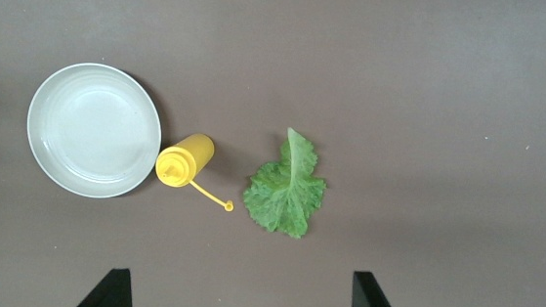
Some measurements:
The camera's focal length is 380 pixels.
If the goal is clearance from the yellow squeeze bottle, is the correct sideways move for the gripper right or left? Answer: right
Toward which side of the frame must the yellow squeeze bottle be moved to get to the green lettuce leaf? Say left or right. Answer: right
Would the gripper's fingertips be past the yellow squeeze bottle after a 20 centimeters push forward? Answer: No.
